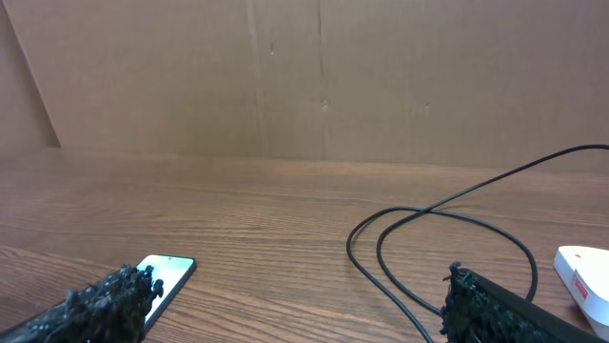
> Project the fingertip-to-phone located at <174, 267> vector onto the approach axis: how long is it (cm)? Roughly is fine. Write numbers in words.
twenty-two centimetres
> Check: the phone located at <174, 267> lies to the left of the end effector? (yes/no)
yes
